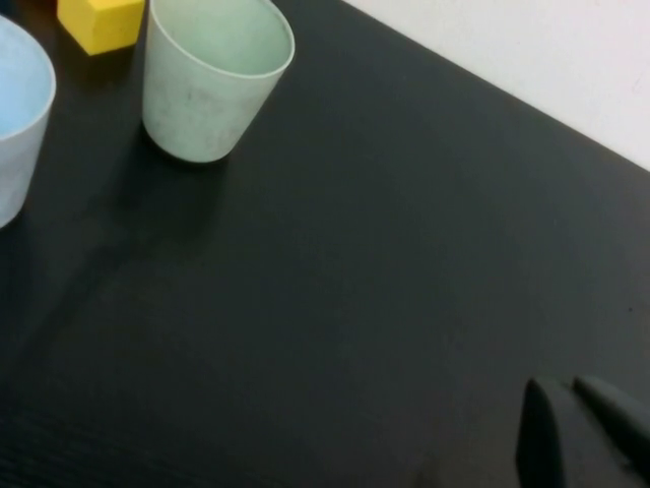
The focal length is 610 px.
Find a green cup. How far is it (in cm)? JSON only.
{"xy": [213, 76], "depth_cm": 31.7}
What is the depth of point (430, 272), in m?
0.424
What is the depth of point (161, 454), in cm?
28.6
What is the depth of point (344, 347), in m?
0.360
